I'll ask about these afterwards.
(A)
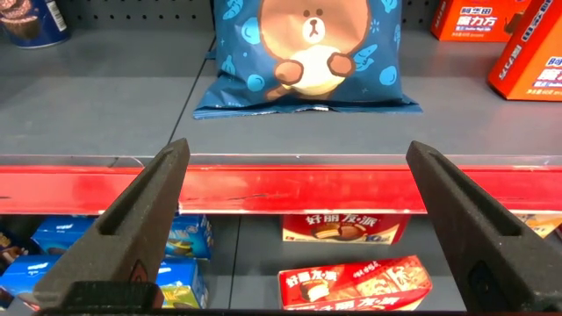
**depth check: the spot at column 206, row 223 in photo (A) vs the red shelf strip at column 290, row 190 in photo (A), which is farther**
spot at column 206, row 223 in photo (A)

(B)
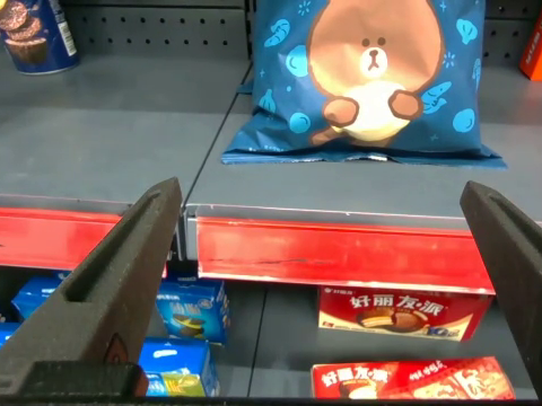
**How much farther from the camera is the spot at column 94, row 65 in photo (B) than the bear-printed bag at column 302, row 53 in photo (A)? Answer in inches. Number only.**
9.4

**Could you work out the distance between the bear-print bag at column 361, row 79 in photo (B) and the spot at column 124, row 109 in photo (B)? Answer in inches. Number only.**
9.6

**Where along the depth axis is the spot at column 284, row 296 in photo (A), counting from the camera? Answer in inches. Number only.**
17.5

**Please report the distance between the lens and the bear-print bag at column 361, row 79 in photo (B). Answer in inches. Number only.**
9.3

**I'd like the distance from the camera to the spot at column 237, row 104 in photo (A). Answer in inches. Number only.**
10.3

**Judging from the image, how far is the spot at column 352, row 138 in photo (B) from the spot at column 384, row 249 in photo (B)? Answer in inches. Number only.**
3.3

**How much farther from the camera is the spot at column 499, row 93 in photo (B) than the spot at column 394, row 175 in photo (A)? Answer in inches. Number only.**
6.3

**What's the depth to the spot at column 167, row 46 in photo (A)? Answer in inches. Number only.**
15.5

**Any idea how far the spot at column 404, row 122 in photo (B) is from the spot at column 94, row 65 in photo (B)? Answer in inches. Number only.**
15.6

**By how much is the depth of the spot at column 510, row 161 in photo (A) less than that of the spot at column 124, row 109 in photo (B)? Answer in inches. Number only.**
5.8

